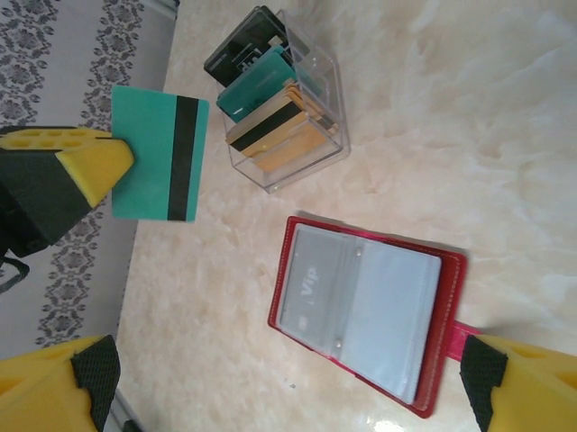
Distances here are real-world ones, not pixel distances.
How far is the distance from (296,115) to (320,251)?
0.371 ft

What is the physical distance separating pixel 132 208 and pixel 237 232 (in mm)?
173

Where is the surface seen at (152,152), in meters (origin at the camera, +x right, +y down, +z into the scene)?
(-0.084, -0.042, 0.219)

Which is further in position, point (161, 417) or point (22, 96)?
point (22, 96)

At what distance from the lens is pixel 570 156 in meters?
0.185

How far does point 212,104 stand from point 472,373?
471mm

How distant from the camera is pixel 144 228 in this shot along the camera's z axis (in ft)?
1.975

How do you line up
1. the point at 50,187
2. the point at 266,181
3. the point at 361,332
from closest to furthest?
the point at 50,187
the point at 361,332
the point at 266,181

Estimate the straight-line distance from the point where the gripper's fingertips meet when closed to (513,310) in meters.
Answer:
0.159

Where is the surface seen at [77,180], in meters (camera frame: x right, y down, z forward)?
(-0.114, -0.021, 0.189)

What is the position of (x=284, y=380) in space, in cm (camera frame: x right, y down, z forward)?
(-0.4, 14.2, 31.2)

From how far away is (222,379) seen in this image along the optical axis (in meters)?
0.378

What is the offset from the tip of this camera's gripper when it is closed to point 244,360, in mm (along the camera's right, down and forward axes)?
(-45, 106, 262)

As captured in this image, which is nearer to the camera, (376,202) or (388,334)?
(388,334)

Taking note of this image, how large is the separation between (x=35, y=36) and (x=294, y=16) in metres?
0.482

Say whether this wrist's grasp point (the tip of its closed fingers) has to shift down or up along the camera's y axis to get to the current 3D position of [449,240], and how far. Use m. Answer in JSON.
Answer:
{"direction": "up", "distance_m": 0.022}

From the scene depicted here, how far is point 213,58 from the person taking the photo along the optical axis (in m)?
0.326

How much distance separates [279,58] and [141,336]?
0.464 m

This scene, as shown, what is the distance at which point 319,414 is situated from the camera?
0.912 ft

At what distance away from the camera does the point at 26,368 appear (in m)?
0.073

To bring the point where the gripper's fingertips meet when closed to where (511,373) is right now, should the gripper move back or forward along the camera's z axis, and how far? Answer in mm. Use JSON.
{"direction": "back", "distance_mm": 19}

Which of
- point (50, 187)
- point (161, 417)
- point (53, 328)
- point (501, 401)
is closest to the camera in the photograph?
point (501, 401)

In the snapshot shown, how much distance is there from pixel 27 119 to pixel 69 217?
530 millimetres

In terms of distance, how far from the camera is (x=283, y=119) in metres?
0.297

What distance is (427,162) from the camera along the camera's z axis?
0.797 ft

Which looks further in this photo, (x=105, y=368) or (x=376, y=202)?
(x=376, y=202)

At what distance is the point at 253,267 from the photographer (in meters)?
0.367
